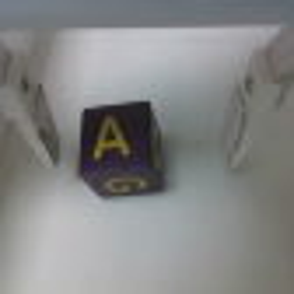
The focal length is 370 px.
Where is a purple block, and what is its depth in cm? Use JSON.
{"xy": [120, 152], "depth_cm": 17.8}
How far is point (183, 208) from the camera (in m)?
0.199
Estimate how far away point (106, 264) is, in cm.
19.3
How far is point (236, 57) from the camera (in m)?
0.237
